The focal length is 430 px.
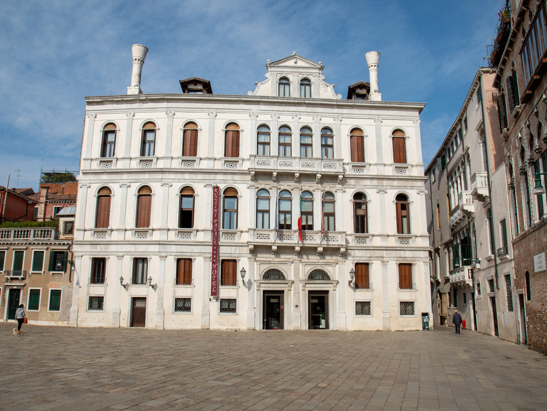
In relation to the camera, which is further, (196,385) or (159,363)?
(159,363)

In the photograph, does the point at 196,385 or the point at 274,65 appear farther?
the point at 274,65

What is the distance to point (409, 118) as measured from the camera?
3100 centimetres

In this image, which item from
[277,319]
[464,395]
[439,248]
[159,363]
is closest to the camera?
[464,395]

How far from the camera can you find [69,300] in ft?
95.7

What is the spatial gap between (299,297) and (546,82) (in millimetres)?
18345

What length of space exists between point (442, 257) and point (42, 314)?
106 feet

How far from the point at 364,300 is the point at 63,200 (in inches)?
1218

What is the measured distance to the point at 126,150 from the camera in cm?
2984

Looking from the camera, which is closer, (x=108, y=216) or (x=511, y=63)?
(x=511, y=63)

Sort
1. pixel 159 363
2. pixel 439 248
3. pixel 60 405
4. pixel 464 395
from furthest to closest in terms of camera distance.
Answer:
pixel 439 248
pixel 159 363
pixel 464 395
pixel 60 405

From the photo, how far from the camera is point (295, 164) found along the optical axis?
2925cm

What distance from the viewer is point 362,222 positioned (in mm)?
29478

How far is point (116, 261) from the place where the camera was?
92.5 ft

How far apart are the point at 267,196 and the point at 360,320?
1013 cm

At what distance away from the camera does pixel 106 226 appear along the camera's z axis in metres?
29.1

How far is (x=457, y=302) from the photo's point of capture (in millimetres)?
34460

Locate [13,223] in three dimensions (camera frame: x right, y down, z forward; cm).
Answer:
(-2081, 146, 3450)

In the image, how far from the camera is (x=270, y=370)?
487 inches

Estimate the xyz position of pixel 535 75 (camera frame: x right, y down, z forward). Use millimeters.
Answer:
(9255, -4590, 15263)

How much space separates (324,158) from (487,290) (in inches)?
516

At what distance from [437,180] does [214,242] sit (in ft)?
76.7

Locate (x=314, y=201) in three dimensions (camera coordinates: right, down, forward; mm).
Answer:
(2801, -290, 29379)
